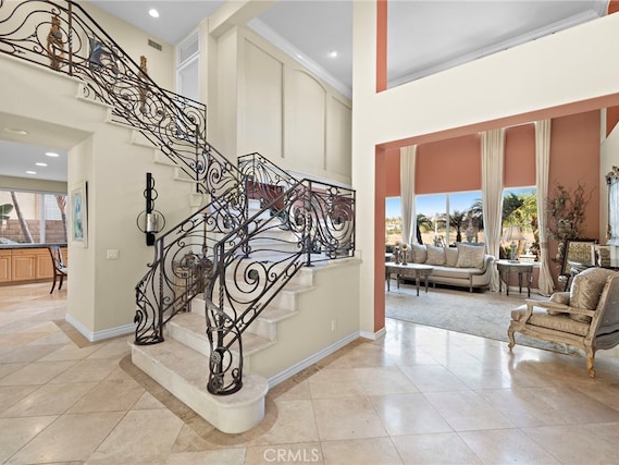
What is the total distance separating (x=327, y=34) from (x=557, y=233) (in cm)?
654

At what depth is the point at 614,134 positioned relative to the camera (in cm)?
465

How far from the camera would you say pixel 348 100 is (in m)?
8.65

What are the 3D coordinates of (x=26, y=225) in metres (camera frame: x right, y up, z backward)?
(-8.60, 0.20, -8.47)

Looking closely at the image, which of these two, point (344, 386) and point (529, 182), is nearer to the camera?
point (344, 386)

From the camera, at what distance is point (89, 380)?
107 inches

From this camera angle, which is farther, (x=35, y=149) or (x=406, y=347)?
(x=35, y=149)

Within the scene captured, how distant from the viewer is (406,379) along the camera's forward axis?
108 inches

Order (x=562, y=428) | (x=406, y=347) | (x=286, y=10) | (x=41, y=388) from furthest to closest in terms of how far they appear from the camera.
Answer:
(x=286, y=10), (x=406, y=347), (x=41, y=388), (x=562, y=428)

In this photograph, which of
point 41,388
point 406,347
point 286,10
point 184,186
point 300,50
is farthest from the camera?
point 300,50

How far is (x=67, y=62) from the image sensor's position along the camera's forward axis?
3.20 meters

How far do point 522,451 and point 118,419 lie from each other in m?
2.89

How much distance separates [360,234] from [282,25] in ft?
16.1

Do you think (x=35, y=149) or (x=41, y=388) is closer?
(x=41, y=388)

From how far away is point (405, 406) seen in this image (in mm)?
2315

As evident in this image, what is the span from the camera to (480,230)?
293 inches

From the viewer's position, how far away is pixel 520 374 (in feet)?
9.33

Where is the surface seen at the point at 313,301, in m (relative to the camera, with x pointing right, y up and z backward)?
(0.05, -0.76, -3.07)

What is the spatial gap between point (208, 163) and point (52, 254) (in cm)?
488

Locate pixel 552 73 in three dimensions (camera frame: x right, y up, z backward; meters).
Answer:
(2.25, 1.47, -2.58)

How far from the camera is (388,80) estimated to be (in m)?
8.21

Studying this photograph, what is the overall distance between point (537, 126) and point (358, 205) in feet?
18.1

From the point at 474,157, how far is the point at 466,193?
3.12 feet
